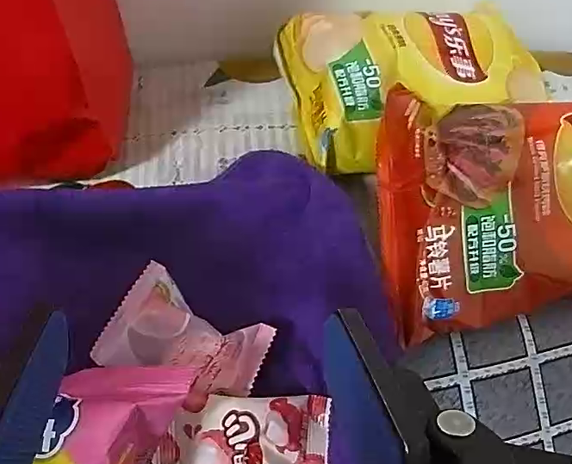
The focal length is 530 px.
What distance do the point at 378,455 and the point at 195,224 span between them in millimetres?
190

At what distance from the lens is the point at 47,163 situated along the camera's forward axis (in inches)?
10.77

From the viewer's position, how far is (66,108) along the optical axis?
242 millimetres

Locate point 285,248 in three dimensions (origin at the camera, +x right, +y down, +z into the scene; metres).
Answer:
(0.000, 0.008, 0.249)

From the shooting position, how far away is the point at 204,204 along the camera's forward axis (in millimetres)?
258

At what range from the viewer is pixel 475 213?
23.5 cm

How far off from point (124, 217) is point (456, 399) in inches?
7.34

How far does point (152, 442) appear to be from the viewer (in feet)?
0.59

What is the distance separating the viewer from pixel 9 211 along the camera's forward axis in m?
0.25

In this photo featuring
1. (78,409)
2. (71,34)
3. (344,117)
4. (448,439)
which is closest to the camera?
(448,439)

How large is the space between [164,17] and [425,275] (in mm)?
242

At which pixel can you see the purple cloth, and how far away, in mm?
(254, 234), 255 mm

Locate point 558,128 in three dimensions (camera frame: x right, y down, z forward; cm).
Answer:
(13.9, -4.8, 23.9)

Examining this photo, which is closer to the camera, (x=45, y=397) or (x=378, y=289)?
(x=45, y=397)

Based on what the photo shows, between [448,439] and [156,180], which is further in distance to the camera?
[156,180]

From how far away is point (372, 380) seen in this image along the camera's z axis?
0.09m

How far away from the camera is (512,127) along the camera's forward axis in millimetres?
238

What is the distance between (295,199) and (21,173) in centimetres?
15.8
